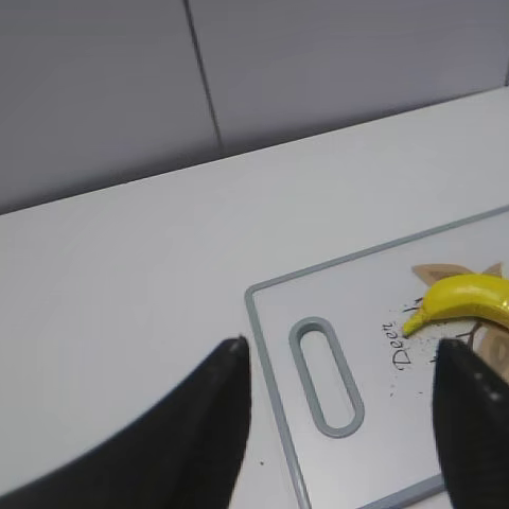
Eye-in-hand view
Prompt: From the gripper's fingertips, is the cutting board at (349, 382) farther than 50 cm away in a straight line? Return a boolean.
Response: False

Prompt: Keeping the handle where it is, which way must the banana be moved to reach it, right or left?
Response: Left

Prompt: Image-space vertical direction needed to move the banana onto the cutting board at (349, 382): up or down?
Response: Down

